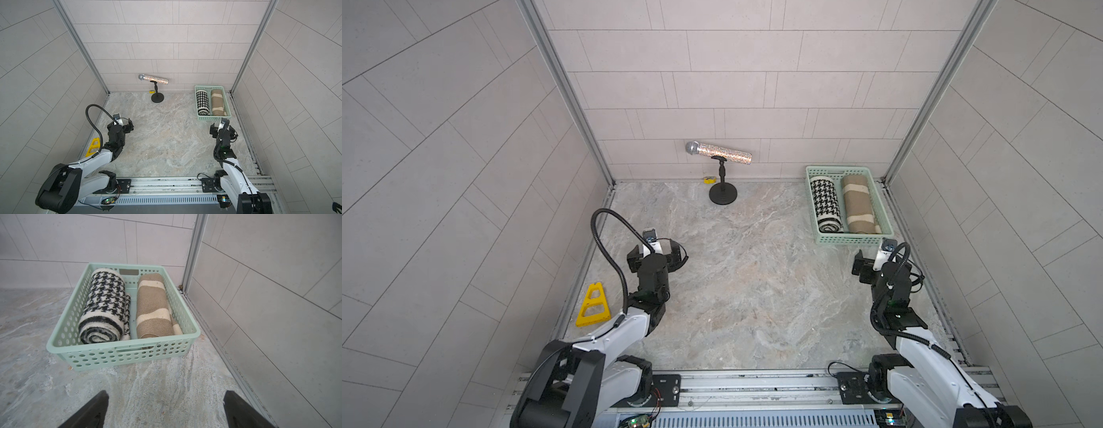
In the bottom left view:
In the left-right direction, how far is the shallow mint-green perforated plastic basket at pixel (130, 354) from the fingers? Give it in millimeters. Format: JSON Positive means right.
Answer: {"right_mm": -75}
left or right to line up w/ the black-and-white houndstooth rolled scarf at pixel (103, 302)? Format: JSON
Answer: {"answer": "left"}
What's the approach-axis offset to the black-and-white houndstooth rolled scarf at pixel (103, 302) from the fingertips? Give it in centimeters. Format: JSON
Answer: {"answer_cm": 19.9}
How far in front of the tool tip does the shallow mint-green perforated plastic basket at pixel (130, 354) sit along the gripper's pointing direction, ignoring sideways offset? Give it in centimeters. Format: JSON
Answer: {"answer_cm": 12.4}
